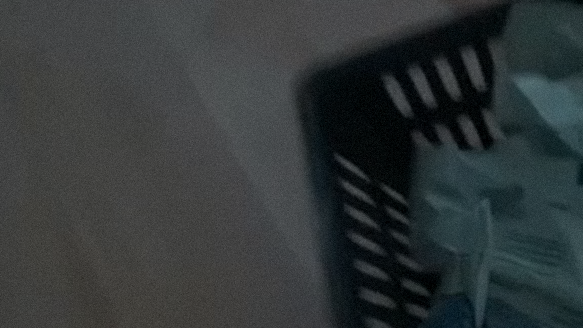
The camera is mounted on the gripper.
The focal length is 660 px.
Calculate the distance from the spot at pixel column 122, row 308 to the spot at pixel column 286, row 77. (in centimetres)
~10 centimeters
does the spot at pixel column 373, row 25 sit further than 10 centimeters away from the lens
Yes
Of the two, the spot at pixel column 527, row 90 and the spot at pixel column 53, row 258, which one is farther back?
The spot at pixel column 53, row 258
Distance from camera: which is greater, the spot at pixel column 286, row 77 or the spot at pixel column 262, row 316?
The spot at pixel column 286, row 77
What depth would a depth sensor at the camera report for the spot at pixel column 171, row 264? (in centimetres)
~23 centimeters
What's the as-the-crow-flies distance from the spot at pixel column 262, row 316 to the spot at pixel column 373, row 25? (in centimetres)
~11 centimeters
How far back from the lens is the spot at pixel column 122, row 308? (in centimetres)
~23 centimeters
